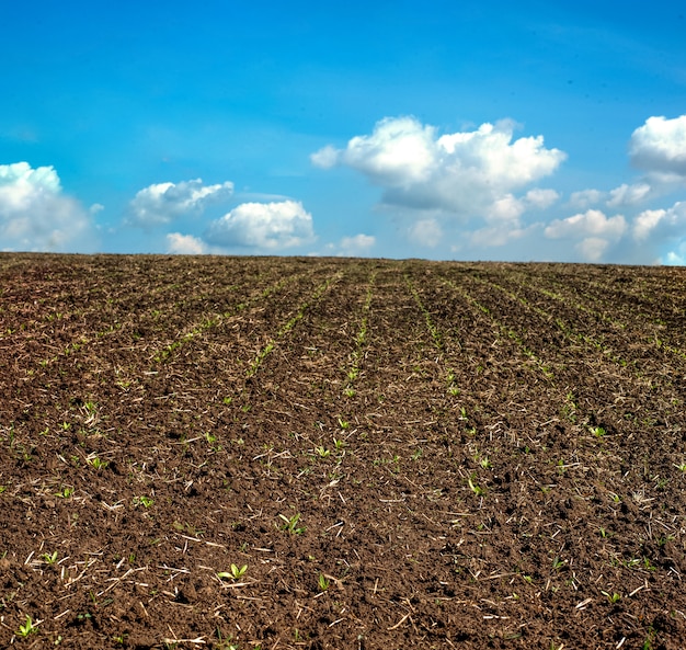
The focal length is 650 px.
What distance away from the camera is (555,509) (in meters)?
6.64

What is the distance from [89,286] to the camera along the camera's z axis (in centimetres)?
1595

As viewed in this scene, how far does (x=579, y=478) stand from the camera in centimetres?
730

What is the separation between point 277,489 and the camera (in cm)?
677

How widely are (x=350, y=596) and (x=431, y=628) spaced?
0.68 m

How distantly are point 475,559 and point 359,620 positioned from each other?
1.35 meters

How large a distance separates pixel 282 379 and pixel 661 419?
534cm

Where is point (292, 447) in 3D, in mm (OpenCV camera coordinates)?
(-596, 1436, 7625)

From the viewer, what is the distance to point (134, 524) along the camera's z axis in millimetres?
6141

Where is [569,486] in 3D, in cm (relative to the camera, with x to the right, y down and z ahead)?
(247, 176, 712)

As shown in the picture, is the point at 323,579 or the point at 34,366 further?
the point at 34,366

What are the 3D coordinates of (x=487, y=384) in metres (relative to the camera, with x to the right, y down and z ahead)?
(2.17, 0.89, 9.84)

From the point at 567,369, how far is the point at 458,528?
517 cm

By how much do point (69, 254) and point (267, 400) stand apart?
18.9 m

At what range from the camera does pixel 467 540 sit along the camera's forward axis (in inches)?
239

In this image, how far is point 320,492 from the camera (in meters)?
6.73

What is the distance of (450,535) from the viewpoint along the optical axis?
6133mm

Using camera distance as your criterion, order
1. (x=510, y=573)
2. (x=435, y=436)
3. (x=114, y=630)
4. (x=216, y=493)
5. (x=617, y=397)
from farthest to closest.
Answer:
(x=617, y=397), (x=435, y=436), (x=216, y=493), (x=510, y=573), (x=114, y=630)

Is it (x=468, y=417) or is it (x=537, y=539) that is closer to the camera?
(x=537, y=539)

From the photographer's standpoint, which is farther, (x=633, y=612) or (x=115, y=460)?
(x=115, y=460)

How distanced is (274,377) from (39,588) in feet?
15.8

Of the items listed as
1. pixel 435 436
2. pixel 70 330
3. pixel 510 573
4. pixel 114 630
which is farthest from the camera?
pixel 70 330

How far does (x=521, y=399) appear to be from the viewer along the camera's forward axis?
9.30 m
